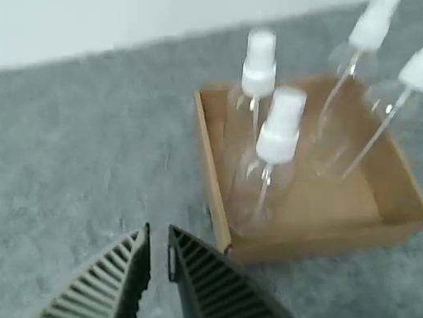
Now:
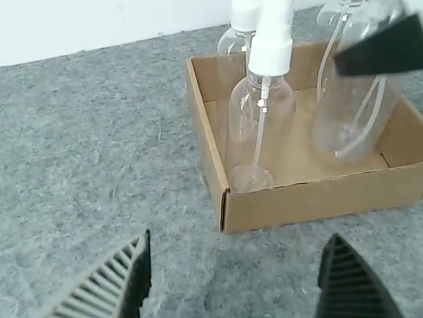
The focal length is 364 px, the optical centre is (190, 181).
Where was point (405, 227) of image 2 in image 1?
[385, 266]
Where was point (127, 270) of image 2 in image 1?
on the gripper
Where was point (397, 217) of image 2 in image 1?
[379, 256]
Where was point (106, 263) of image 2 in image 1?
on the gripper
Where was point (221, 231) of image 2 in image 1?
hidden
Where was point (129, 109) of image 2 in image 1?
[135, 126]
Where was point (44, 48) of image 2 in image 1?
[48, 44]
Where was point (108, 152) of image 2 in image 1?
[119, 175]
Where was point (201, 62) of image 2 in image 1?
[208, 85]
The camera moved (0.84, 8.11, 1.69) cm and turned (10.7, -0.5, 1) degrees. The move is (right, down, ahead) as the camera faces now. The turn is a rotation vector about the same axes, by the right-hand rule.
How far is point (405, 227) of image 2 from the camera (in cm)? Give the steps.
Same point in image 1: (385, 266)
Lens distortion: small
With the camera's turn undone = (385, 266) rotated by (-10.7, 0.5, -1) degrees = (404, 339)
Parallax in y = 339 - 227 = 112 px
Pixels from centre = 339 - 181 = 158 px
Depth = (focal length · move down - pixels from centre · move ahead) / parallax = (364 · 8.11 - 158 · 1.69) / 112 = (2952.04 - 267.02) / 112 = 2685.02 / 112 = 24.0 cm
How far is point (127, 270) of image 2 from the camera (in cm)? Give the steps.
Same point in image 1: it moves with the camera, so can't triangulate
Depth by eye ≈ 10.4 cm
